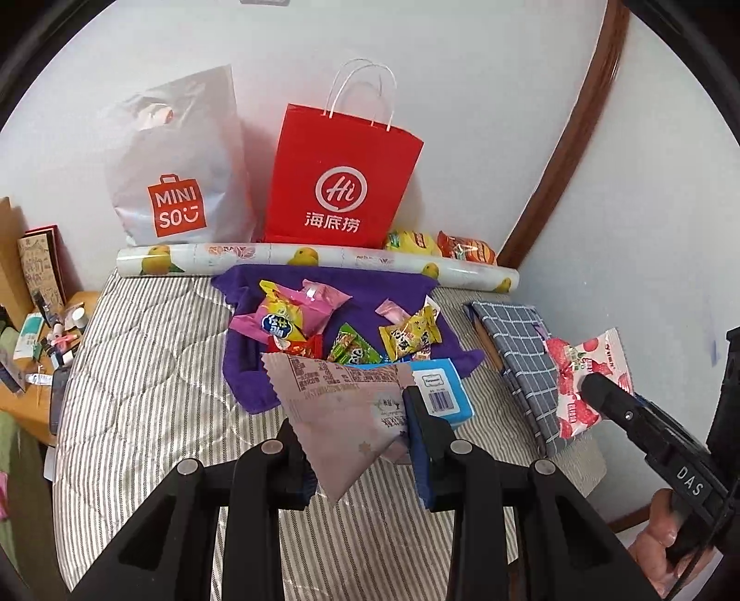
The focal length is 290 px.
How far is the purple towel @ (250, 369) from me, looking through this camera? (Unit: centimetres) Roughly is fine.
~30 cm.
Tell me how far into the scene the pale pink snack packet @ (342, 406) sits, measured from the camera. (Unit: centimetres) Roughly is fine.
~9 cm.
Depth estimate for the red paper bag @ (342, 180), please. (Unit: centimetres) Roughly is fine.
~41 cm.
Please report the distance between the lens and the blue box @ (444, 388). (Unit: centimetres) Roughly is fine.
~33 cm.
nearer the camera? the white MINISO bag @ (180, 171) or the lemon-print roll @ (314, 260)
The white MINISO bag.
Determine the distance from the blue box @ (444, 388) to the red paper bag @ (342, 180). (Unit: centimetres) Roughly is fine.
~34 cm.
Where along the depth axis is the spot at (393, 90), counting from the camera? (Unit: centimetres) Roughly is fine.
~39 cm.
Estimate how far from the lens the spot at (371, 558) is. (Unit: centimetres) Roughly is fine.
~22 cm.
